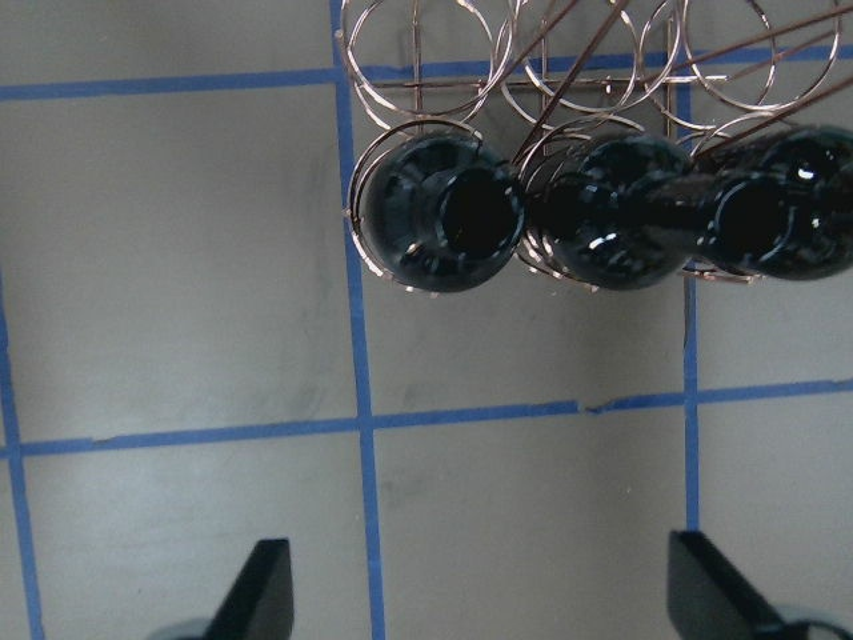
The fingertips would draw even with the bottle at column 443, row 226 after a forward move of 0.9 in.
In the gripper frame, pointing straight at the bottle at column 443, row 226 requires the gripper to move up.
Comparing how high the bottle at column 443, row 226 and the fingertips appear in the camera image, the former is higher.
